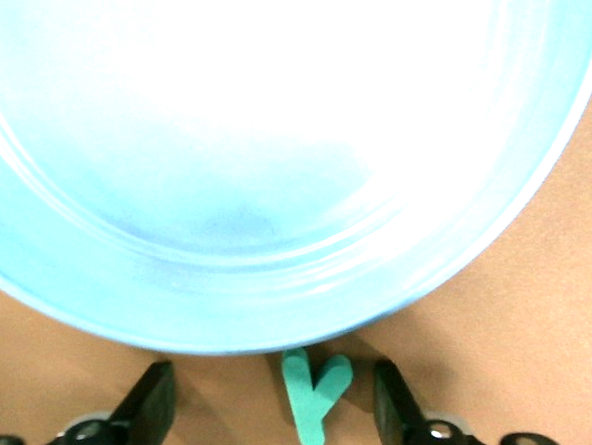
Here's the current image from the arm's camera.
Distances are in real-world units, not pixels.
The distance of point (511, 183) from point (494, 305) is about 5.1cm.
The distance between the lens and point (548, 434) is 14.9cm.
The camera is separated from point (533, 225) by 13.6cm.
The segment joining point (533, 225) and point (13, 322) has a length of 17.6cm.
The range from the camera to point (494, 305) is 14.1cm.
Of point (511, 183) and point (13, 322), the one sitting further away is point (13, 322).
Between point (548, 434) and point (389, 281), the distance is 9.2cm.
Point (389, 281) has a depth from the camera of 11.6cm.
